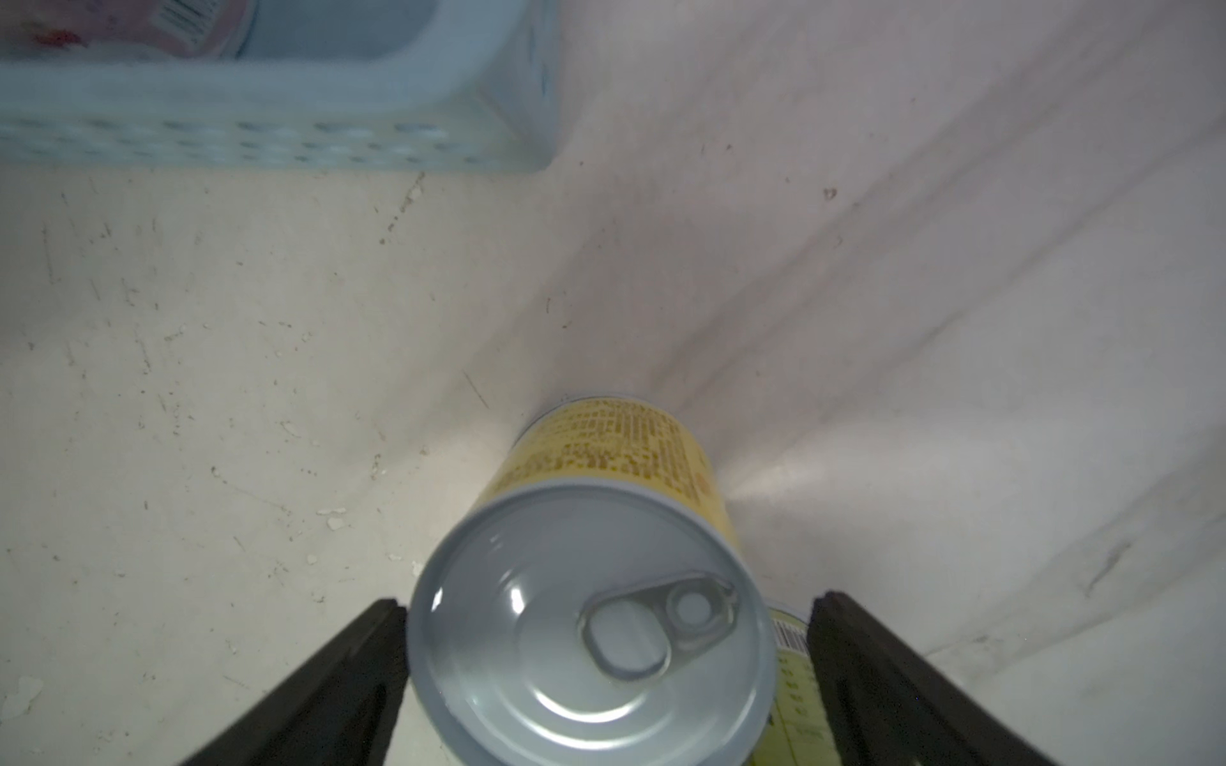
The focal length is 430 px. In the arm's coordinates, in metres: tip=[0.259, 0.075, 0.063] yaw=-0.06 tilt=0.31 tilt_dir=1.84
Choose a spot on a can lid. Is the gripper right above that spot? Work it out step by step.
Can lid: pixel (594, 639)
Where the gripper would land: (608, 620)
Offset right in the image ≈ -0.002 m
Offset up in the image ≈ 0.001 m
Image right, in the arm's axes = (cos(yaw), sin(yaw)) = (cos(-0.06), sin(-0.06)) = (0.998, -0.060)
Image up, in the arm's axes = (-sin(yaw), cos(yaw)) = (0.060, 0.998)
Move = offset right × image right + offset up × image up = -0.002 × (0.998, -0.060) + 0.001 × (0.060, 0.998) = (-0.002, 0.001) m
New position = tip + move = (0.259, 0.075) + (-0.002, 0.001) = (0.257, 0.076) m
Length of the move = √((-0.002)² + 0.001²) = 0.002 m
Lined up (within 0.02 m)? 0.002 < 0.02, so yes
